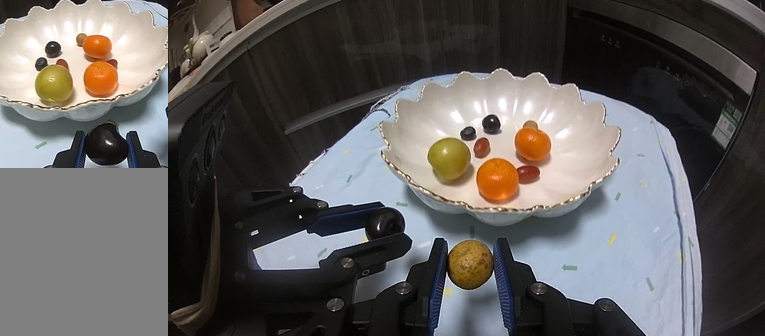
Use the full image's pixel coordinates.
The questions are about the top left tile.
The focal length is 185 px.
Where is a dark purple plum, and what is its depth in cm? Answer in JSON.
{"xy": [106, 148], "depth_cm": 10.6}
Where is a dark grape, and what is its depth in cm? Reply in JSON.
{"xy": [52, 49], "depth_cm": 29.3}
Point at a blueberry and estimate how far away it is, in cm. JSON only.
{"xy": [40, 63], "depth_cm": 27.4}
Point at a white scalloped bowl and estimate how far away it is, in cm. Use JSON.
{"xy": [12, 41], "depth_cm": 28.6}
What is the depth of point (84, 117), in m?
0.174
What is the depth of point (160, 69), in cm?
20.1
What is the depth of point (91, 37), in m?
0.278
